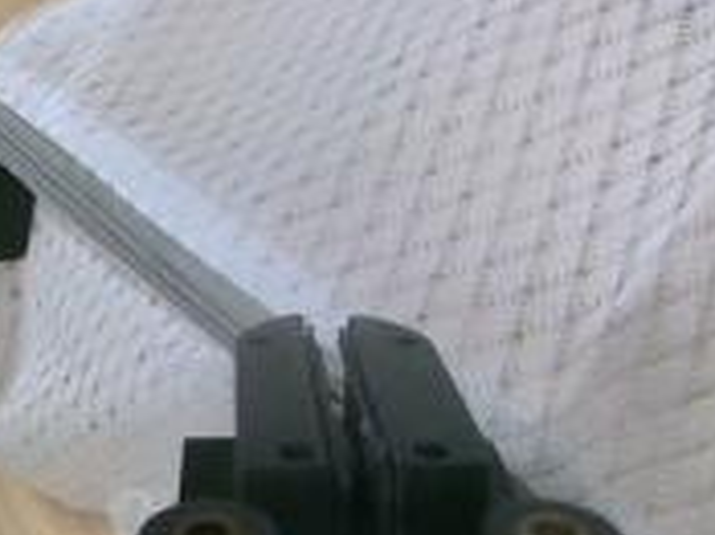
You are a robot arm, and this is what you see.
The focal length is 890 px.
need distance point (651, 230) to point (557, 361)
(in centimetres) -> 2.7 centimetres
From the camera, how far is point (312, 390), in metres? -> 0.088 metres
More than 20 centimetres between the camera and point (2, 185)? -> no
